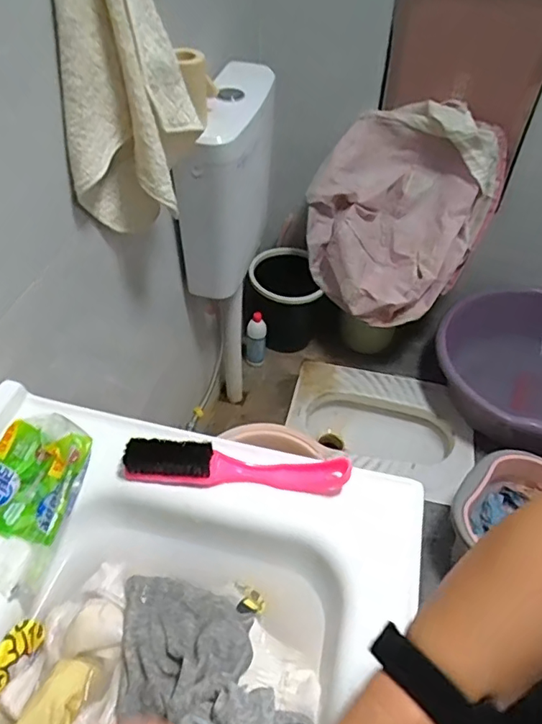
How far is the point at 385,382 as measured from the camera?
168.1cm

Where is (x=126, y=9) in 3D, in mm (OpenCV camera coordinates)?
(-164, -400, 603)

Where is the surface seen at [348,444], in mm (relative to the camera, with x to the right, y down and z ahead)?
(259, 276, 1782)

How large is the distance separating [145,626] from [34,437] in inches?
8.61

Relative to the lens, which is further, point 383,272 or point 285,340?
point 285,340

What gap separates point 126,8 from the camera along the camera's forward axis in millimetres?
602

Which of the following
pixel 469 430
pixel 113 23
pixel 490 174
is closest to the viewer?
pixel 113 23

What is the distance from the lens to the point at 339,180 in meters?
1.448

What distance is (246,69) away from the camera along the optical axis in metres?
1.033

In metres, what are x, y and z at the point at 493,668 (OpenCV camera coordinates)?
(0.111, 0.153, 0.265)

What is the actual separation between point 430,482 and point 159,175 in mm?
1109

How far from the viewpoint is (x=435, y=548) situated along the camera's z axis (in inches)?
51.52

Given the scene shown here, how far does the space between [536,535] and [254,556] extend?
318 mm

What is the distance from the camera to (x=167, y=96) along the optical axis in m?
0.691

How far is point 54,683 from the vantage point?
1.441ft

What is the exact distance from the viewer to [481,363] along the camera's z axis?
164.9 cm

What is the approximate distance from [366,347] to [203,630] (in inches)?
52.69

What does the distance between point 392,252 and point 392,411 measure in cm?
49.0

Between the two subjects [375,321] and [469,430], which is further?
[469,430]

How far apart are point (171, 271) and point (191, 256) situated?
5.3cm

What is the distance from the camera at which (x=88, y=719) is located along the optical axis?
0.438m

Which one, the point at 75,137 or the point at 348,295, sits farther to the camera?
the point at 348,295

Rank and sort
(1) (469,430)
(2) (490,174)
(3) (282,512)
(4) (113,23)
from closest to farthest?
(3) (282,512)
(4) (113,23)
(2) (490,174)
(1) (469,430)
